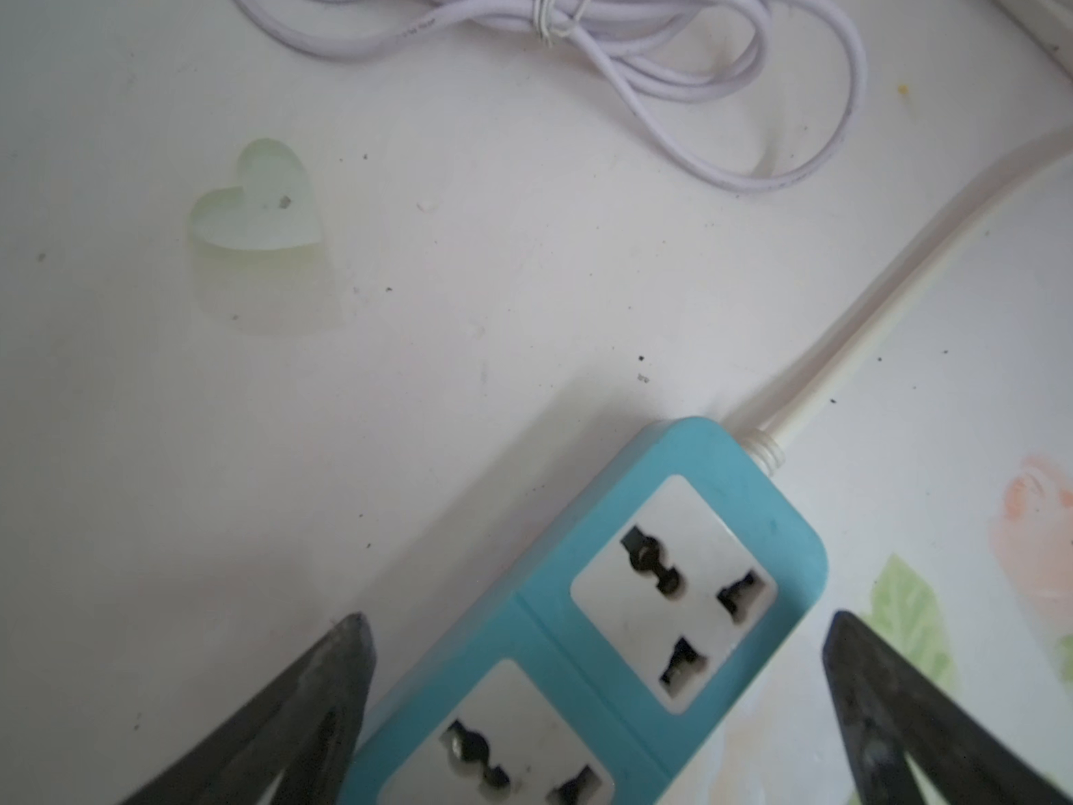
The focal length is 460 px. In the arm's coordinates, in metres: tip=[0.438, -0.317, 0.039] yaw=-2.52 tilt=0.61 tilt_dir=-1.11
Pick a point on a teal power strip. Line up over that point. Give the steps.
Teal power strip: pixel (674, 596)
Spot straight below the gripper: (603, 634)
Offset right in the picture ≈ 0.017 m
Offset up in the picture ≈ 0.006 m
Picture right, in the arm's axes = (cos(yaw), sin(yaw)) = (cos(-2.52), sin(-2.52)) = (-0.813, -0.582)
Picture up, in the arm's axes = (-sin(yaw), cos(yaw)) = (0.582, -0.813)
Move = offset right * picture right + offset up * picture up = 0.017 * (-0.813, -0.582) + 0.006 * (0.582, -0.813) = (-0.010, -0.015) m
Target = tip + move = (0.438, -0.317) + (-0.010, -0.015) = (0.428, -0.332) m
Length of the move = sqrt((-0.010)^2 + (-0.015)^2) = 0.018 m
Lined up before the move (within 0.02 m)? 0.018 < 0.02, so yes
